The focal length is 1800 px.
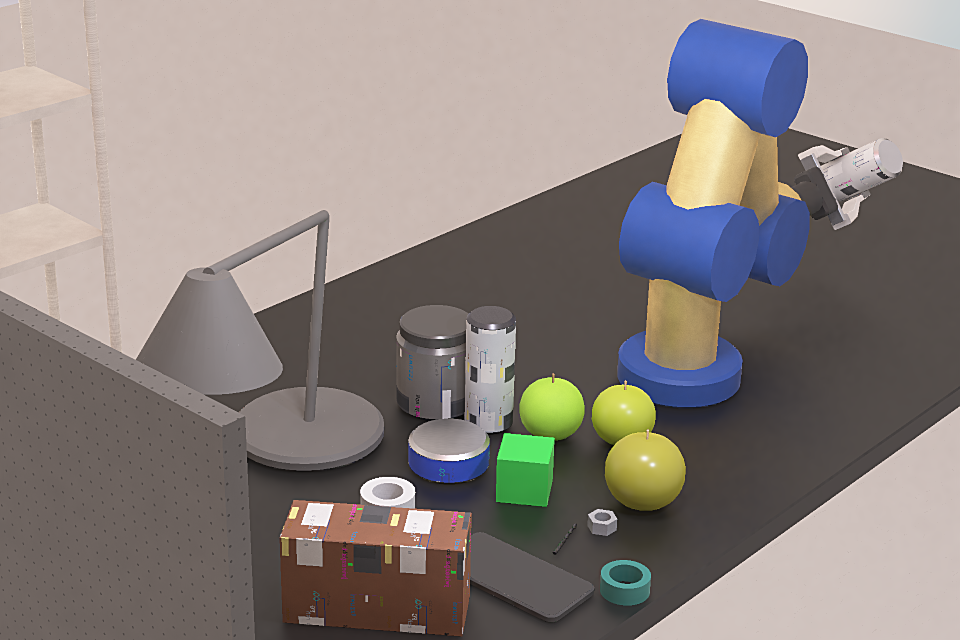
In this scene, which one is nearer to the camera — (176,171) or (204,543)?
(204,543)

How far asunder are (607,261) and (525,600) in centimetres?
79.2

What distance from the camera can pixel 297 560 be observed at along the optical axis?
1.619 metres

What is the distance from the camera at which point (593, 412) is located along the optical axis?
1.938m

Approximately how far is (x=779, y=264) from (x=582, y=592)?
2.042 feet

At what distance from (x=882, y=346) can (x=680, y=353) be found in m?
0.300

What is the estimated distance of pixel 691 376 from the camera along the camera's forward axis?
2.022 m

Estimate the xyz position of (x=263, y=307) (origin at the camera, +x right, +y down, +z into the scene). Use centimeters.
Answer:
(-52.5, -3.0, 437.7)

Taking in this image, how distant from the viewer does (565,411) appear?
1.921 meters

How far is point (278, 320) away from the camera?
2.206m

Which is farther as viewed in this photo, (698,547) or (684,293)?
(684,293)

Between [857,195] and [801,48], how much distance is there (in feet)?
1.330

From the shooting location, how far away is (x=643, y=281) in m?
2.328

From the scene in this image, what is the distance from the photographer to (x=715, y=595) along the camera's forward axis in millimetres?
3332

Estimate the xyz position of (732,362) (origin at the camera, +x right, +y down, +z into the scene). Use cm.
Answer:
(28.7, 4.8, 205.4)

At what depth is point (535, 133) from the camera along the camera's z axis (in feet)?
18.013

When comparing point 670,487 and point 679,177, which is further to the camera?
point 679,177
